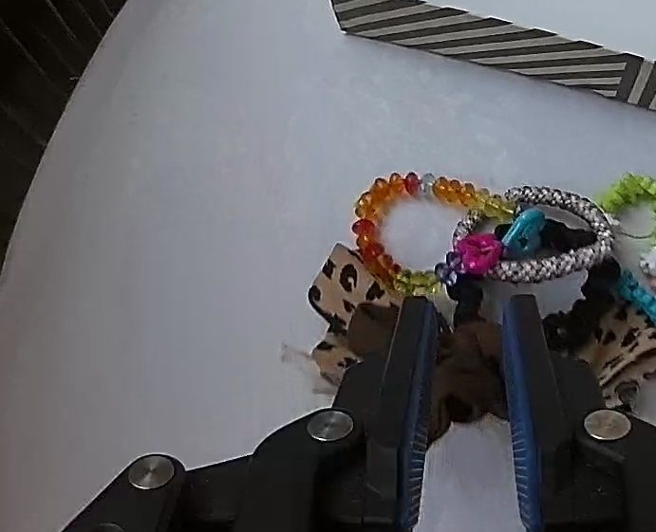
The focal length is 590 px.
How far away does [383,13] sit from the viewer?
0.255m

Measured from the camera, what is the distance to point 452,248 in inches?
9.20

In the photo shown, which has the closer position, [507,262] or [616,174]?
[507,262]

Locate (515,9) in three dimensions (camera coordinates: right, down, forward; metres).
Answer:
(0.094, -0.132, 0.267)

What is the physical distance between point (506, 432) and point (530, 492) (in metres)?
0.142

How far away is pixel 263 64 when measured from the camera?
287 millimetres

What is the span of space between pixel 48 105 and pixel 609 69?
410 mm

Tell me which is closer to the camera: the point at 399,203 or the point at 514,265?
the point at 514,265

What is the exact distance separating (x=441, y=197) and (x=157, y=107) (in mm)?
159

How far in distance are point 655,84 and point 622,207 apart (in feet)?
0.188

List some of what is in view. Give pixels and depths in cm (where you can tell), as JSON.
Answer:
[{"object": "rainbow bead bracelet", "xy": [368, 233]}, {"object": "leopard scrunchie", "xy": [347, 295], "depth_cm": 21.9}, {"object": "empty striped tray", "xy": [518, 44], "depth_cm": 23.2}, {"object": "silver bangle", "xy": [547, 229]}]

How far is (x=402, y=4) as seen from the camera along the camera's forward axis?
0.242m

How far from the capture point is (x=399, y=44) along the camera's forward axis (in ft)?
0.892

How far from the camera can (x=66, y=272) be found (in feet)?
0.891

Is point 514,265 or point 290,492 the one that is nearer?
point 290,492

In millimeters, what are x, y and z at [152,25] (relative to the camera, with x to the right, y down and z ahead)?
(-110, -135, 315)

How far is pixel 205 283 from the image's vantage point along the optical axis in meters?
0.254

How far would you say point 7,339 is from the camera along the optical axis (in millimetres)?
268
